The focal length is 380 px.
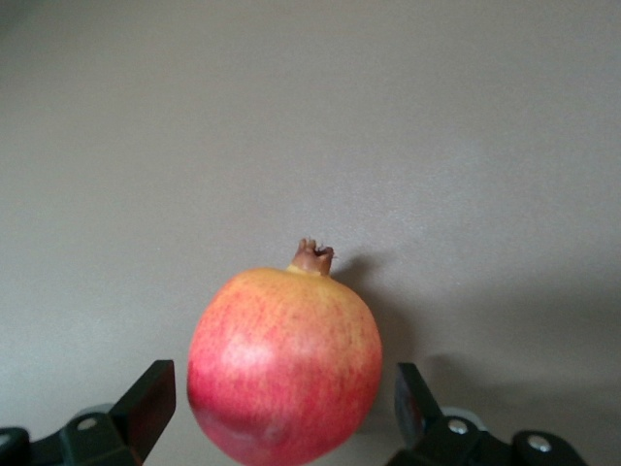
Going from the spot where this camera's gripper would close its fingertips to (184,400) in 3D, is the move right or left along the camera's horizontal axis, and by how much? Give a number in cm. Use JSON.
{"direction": "left", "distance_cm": 6.4}

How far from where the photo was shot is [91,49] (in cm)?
27.7

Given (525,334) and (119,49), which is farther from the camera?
(119,49)

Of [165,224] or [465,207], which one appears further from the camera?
[165,224]

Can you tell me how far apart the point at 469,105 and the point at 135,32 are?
231 mm

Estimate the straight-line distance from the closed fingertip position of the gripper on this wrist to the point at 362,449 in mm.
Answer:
55

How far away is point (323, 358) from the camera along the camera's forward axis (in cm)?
12.4

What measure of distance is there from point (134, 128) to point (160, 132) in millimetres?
25

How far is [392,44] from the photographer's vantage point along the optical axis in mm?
187

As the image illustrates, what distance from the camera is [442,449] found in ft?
0.312

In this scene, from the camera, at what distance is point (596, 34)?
0.153 m

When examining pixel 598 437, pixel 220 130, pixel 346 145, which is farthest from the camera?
pixel 220 130

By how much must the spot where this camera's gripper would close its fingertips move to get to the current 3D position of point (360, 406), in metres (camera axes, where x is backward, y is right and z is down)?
(0.032, 0.028, 0.001)

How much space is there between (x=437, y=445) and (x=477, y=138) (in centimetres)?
12.8

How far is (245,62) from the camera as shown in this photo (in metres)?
0.221

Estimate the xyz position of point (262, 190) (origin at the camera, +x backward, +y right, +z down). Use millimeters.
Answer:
(-209, -28, -24)

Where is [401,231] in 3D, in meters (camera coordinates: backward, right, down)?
(-0.178, 0.042, -0.001)

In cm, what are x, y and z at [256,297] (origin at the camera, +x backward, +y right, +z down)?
(-13.2, -2.0, 2.2)

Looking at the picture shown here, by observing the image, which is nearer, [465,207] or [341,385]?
[341,385]

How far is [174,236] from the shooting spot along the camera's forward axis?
0.759ft

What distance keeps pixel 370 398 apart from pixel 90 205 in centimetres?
23.3

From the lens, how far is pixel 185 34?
24.2cm

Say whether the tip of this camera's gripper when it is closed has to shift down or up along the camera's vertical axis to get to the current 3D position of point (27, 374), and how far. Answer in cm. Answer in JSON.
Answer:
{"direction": "down", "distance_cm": 4.4}

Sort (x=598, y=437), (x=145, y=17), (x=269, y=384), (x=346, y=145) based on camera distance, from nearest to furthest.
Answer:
(x=269, y=384)
(x=598, y=437)
(x=346, y=145)
(x=145, y=17)

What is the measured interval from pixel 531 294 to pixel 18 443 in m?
0.180

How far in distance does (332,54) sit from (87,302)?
0.741 ft

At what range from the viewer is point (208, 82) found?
9.10 inches
